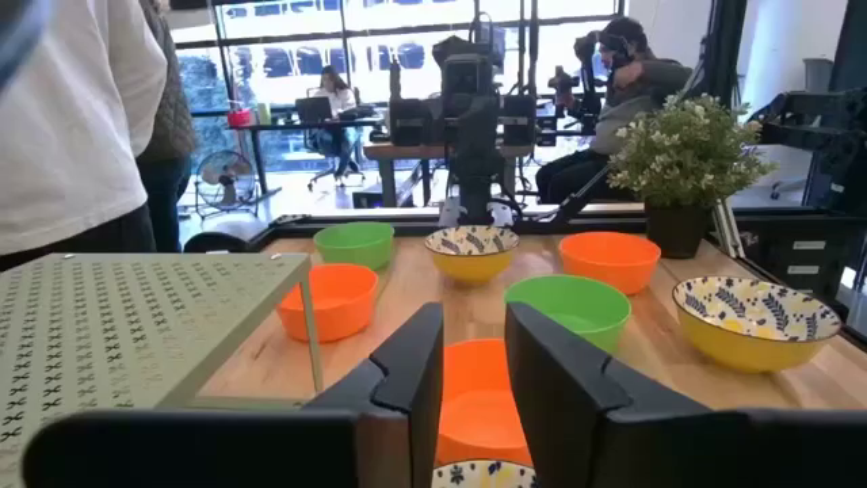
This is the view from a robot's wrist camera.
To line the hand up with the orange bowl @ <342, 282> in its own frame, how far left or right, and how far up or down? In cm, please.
12.7 left; 16.7 down
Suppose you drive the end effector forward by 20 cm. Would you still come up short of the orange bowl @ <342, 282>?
yes
